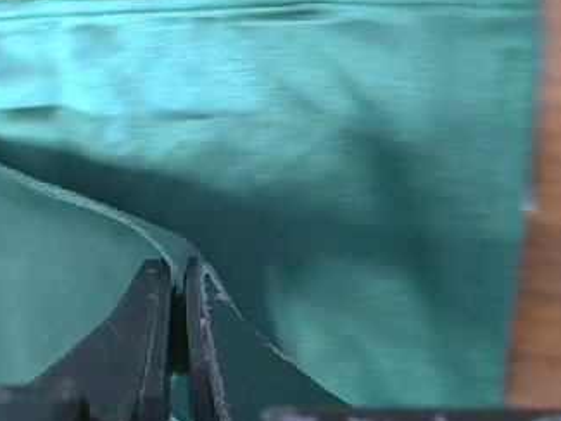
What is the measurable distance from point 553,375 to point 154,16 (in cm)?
12.2

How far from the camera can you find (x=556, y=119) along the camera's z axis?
0.459 feet

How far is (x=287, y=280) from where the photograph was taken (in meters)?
0.171

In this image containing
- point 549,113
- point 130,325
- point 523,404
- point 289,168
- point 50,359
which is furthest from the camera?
point 50,359

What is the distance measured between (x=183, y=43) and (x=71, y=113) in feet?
0.135

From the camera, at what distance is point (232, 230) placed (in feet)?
0.569

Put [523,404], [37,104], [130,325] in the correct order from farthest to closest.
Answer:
1. [37,104]
2. [130,325]
3. [523,404]

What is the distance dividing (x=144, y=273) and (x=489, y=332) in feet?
0.251

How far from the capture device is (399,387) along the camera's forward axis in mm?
166

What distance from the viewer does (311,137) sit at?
0.158 m

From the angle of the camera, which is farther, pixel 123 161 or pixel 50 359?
pixel 50 359

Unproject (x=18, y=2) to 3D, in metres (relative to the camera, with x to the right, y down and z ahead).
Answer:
(-0.073, -0.058, 0.181)

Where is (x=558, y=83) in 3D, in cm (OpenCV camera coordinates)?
(5.3, -2.5, 13.8)

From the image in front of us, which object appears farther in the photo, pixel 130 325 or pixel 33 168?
pixel 33 168

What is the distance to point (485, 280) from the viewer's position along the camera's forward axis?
6.01 inches

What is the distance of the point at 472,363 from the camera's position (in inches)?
6.25

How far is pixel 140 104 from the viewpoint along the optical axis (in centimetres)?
17.3

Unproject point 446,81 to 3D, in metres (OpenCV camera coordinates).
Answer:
(0.033, -0.026, 0.144)

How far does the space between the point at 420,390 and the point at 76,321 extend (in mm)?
104

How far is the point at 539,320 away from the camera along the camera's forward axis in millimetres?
152

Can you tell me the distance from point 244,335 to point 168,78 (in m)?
0.088
